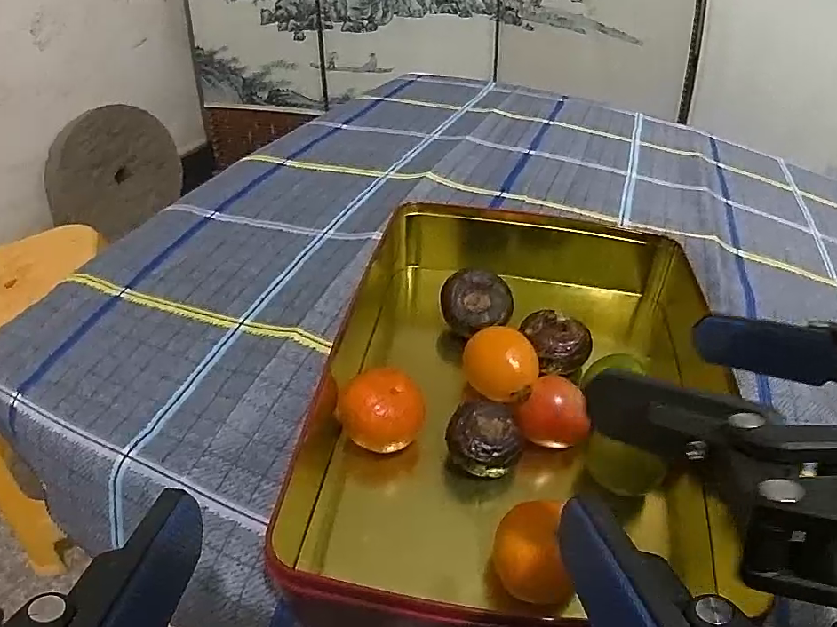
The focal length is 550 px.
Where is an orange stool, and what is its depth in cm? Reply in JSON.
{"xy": [8, 279], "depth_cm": 65.7}
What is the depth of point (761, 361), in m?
0.156
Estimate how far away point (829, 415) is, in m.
0.241
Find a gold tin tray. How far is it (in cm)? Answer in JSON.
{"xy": [378, 547], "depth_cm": 20.9}
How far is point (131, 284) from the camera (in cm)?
35.2
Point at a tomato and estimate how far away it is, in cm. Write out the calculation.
Location: (551, 415)
Opposite edges: (542, 376), (560, 448)
Apparent size = √((560 − 542)² + (448 − 376)²) = 74 px
Physical size ≈ 3.3 cm
Distance = focal length × physical size ÷ apparent size = 550 × 3.3 ÷ 74 = 24.5 cm
